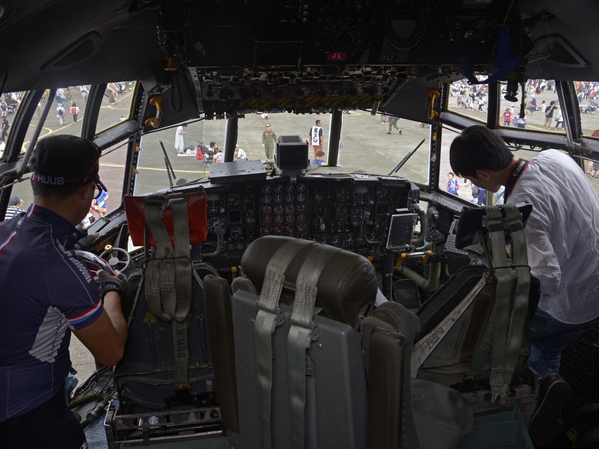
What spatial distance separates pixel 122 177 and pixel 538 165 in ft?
11.5

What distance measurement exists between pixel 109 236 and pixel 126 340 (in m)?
2.30

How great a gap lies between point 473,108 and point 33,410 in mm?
4110

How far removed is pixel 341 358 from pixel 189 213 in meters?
0.96

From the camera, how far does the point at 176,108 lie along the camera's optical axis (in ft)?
12.3

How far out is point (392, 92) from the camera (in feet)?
13.0

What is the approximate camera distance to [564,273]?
2045 mm

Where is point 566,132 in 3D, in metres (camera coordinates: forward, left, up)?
(3.51, -1.96, 0.68)

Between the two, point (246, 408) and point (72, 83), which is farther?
point (72, 83)

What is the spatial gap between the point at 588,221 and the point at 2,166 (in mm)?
3203

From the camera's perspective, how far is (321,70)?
125 inches

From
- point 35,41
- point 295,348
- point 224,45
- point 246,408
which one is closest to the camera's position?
point 295,348

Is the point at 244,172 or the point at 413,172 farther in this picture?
the point at 413,172

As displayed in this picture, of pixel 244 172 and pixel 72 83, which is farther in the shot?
pixel 244 172

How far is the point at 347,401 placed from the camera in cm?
112

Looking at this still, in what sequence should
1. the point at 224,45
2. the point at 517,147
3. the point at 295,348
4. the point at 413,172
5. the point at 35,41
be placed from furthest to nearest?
the point at 413,172 → the point at 517,147 → the point at 224,45 → the point at 35,41 → the point at 295,348

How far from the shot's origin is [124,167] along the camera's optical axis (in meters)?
4.28

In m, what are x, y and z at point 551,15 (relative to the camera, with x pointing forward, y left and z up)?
(2.67, -1.40, 1.17)

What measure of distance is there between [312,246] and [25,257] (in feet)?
2.75

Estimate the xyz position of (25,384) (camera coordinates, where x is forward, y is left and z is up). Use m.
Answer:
(1.48, 0.85, -0.49)

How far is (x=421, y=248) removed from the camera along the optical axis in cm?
436

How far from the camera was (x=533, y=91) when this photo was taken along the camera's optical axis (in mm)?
3741

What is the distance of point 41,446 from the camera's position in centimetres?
154
